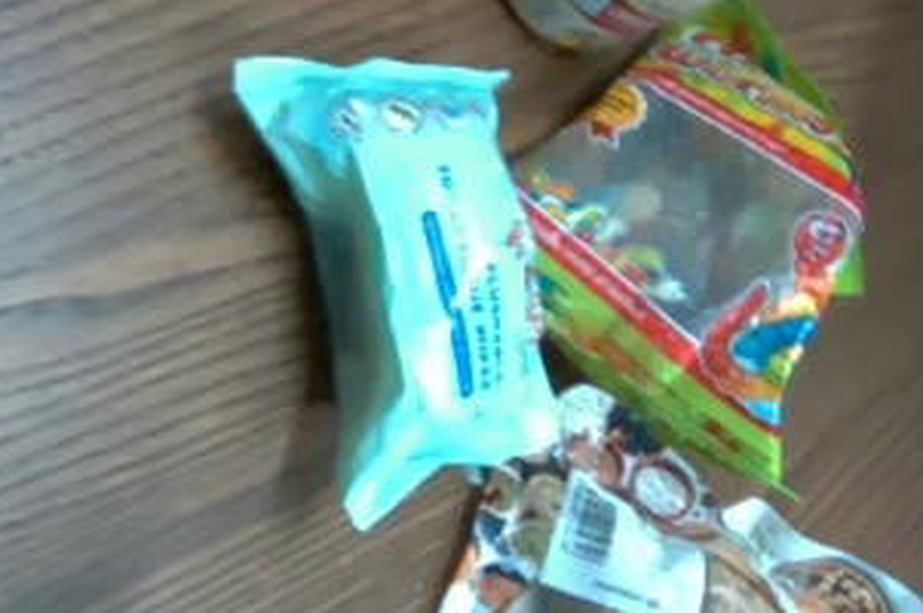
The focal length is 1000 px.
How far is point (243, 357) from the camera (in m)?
0.28
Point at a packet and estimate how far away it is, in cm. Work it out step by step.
Pixel: (375, 127)
Edges: (365, 63), (470, 460)
Apparent size = √((470 - 365)² + (460 - 63)²) = 411 px
Actual size ≈ 11.3 cm
Depth = focal length × actual size / apparent size = 1000 × 11.3 / 411 = 27.5 cm
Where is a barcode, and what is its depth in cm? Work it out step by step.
Pixel: (587, 507)
Edges: (590, 485), (590, 562)
Apparent size = 562 - 485 = 77 px
Actual size ≈ 2.4 cm
Depth = focal length × actual size / apparent size = 1000 × 2.4 / 77 = 31.2 cm
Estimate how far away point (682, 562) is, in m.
0.30
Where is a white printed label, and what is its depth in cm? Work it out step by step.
Pixel: (620, 565)
Edges: (557, 526), (704, 579)
Apparent size = √((704 - 557)² + (579 - 526)²) = 156 px
Actual size ≈ 4.7 cm
Depth = focal length × actual size / apparent size = 1000 × 4.7 / 156 = 30.1 cm
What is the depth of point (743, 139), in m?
0.32
